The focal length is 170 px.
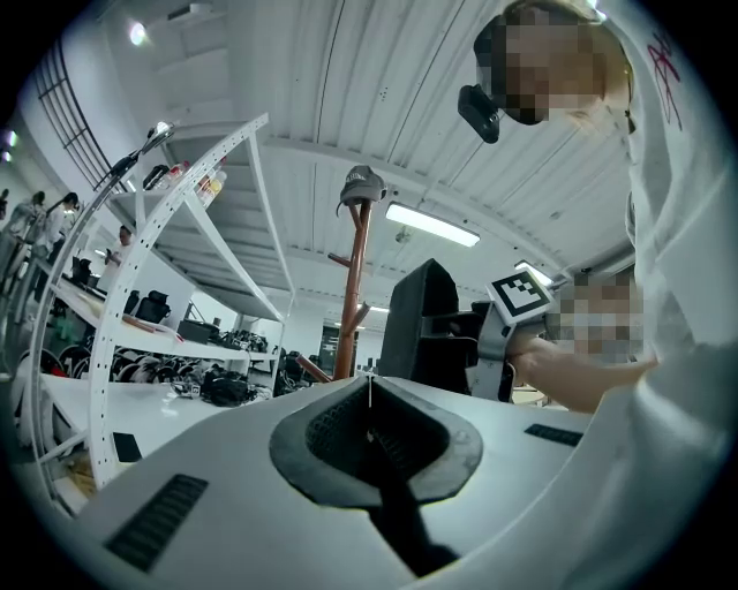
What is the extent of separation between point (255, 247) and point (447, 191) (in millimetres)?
1949

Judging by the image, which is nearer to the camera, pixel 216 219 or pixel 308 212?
pixel 216 219

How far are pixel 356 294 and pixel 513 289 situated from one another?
0.978 feet

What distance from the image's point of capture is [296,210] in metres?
2.215

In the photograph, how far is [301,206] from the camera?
215.6cm

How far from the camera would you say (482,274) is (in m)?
3.178

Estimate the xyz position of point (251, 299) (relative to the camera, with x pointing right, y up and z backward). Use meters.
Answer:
(-0.880, -0.046, -1.190)

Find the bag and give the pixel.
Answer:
(421, 323)

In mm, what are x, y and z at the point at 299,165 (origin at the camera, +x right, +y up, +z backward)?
(-744, 1400, -1586)

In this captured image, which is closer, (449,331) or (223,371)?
(449,331)

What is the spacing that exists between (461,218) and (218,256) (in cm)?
249.5

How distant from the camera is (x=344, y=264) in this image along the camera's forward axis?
0.445 m

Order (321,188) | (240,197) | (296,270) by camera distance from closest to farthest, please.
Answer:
(240,197) → (321,188) → (296,270)

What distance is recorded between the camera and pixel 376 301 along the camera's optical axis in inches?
179.71

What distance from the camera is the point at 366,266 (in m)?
3.302

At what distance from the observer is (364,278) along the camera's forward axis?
148.02 inches

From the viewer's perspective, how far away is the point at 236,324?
1.899 metres

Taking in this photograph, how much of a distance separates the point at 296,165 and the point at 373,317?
380.0cm
